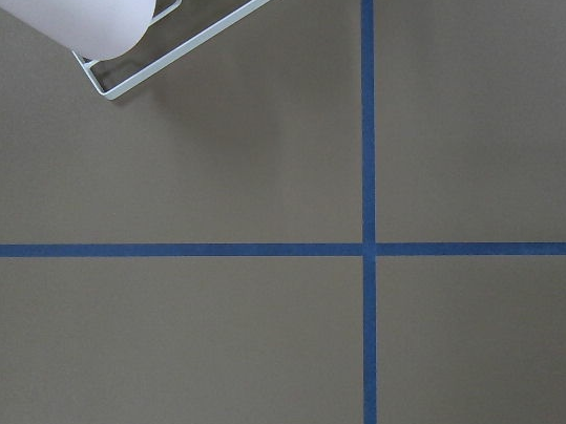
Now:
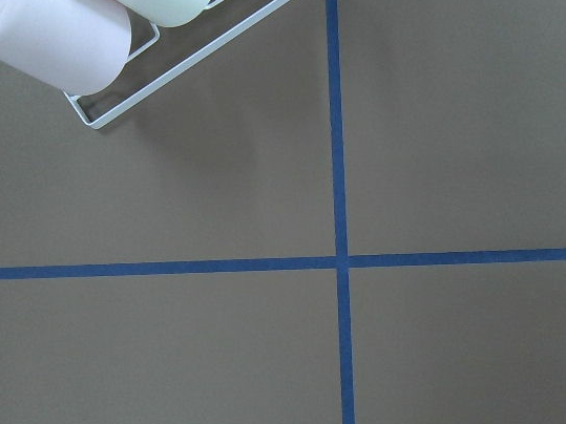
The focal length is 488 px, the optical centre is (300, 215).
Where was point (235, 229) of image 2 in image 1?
[257, 211]
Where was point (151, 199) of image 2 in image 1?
[168, 177]
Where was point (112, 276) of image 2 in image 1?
[125, 257]
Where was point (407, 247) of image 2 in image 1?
[439, 236]
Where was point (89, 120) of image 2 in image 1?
[103, 89]
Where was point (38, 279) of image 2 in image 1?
[45, 257]
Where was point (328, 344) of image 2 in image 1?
[351, 335]
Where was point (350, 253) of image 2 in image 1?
[377, 240]
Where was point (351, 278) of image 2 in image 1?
[378, 267]
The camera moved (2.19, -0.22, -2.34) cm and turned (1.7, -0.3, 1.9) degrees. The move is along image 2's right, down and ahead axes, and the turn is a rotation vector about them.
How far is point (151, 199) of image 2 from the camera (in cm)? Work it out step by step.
Match in image 1: (168, 177)
Lens distortion: small
Corrected for the turn = (168, 177) rotated by (-1.7, 0.3, -1.9) degrees = (170, 196)
Shift in x = 170 − 151 = 19 px
Pixels from centre = 170 − 300 = -130 px
Depth = (focal length × move right − pixels from centre × move ahead) ÷ shift = (488 × 2.19 − (-130) × (-2.34)) ÷ 19 = (1068.72 − 304.2) ÷ 19 = 764.52 ÷ 19 = 40.2 cm
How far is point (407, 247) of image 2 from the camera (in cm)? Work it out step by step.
Match in image 1: (439, 236)
Lens distortion: small
Corrected for the turn = (439, 236) rotated by (-1.7, 0.3, -1.9) degrees = (443, 246)
Shift in x = 443 − 407 = 36 px
Pixels from centre = 443 − 300 = 143 px
Depth = (focal length × move right − pixels from centre × move ahead) ÷ shift = (488 × 2.19 − 143 × (-2.34)) ÷ 36 = (1068.72 − (-334.62)) ÷ 36 = 1403.34 ÷ 36 = 39.0 cm
